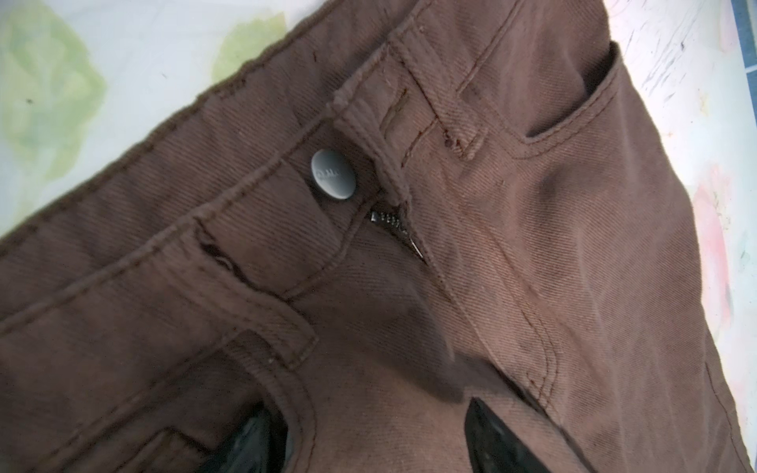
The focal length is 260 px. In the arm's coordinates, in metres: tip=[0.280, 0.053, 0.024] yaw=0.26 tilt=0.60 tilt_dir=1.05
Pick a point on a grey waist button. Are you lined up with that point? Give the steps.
Grey waist button: pixel (333, 174)
Going straight down, the gripper lands at: (362, 404)
Offset right in the image ≈ -0.011 m
Offset up in the image ≈ 0.076 m
Image right, in the arm's axes = (cos(yaw), sin(yaw)) = (cos(0.26), sin(0.26)) = (0.966, 0.257)
Image up, in the arm's axes = (-sin(yaw), cos(yaw)) = (-0.257, 0.966)
Move = offset right · image right + offset up · image up = -0.011 · (0.966, 0.257) + 0.076 · (-0.257, 0.966) = (-0.030, 0.071) m
Target = tip + move = (0.280, 0.053) + (-0.030, 0.071) = (0.250, 0.124) m
Distance to move = √((-0.030)² + 0.071²) = 0.077 m
Lined up (within 0.02 m)? 0.077 ≥ 0.02, so no
